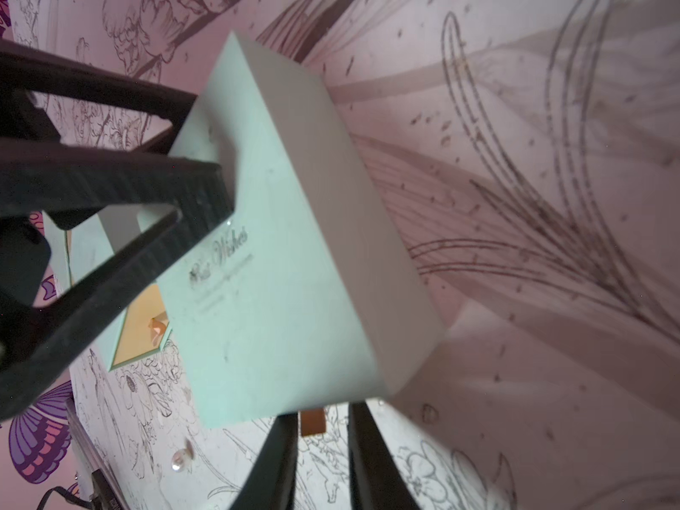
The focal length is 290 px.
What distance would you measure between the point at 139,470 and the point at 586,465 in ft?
1.30

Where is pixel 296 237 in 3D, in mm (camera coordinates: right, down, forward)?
(-11, -4, 69)

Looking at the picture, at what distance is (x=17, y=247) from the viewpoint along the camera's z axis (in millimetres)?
94

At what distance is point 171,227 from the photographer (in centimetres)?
7.4

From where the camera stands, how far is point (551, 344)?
0.240 feet

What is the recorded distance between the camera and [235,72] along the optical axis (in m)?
0.07

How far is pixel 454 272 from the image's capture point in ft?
0.27

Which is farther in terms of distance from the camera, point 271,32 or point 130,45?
point 130,45

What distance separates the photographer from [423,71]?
0.08m

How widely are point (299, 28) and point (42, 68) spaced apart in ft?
0.28

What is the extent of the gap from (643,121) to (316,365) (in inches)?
3.23

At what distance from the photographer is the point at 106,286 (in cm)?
7.1

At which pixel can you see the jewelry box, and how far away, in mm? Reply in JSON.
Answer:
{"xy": [273, 264], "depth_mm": 74}

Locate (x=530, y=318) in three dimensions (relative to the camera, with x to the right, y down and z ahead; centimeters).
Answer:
(4.7, 1.5, 7.5)

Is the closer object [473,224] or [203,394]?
[473,224]

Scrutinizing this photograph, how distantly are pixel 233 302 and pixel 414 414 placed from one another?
0.224 ft

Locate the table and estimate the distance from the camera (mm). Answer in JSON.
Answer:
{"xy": [539, 264], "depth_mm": 72}

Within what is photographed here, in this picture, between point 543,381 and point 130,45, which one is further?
point 130,45

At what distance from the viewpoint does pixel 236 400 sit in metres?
0.09
